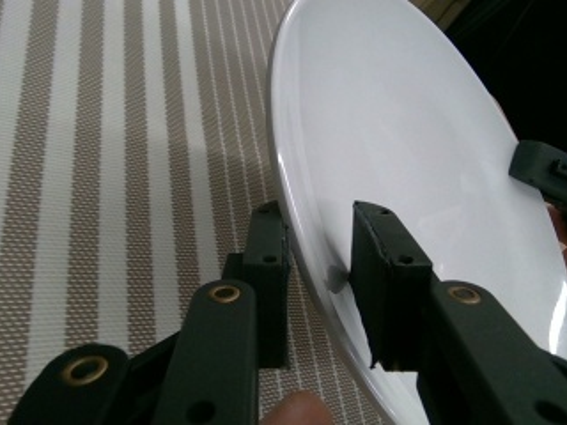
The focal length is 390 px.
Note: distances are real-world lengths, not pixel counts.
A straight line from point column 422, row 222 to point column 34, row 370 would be 169 millimeters long.
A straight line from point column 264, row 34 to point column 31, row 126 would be 210 millimeters long.
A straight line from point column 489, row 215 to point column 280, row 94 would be 164 millimeters long.
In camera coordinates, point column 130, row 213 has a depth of 178 millimeters.
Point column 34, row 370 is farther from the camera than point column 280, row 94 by 31 millimeters.
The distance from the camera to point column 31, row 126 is 168 millimeters.
